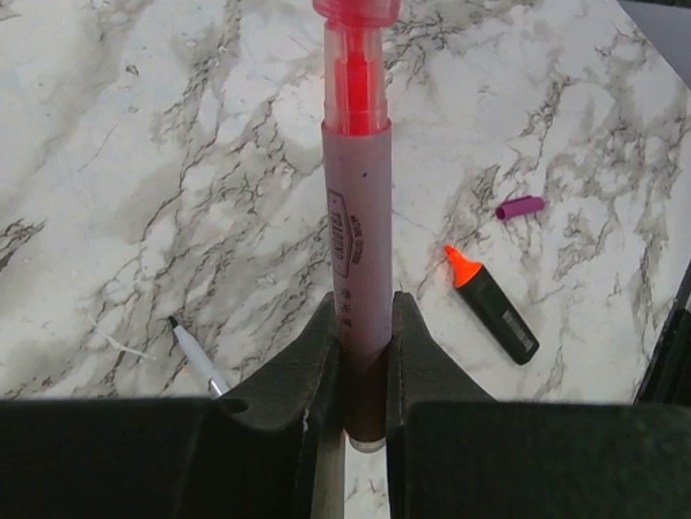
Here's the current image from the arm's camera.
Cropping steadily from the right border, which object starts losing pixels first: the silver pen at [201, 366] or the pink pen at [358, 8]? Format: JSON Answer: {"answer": "the pink pen"}
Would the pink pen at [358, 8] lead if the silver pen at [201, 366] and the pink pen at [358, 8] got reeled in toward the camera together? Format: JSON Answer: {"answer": "yes"}
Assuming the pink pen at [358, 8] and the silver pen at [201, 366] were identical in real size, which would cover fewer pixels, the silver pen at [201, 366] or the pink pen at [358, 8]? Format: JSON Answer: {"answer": "the silver pen"}
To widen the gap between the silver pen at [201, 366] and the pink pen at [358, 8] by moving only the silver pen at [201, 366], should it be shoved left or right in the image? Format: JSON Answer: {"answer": "left"}
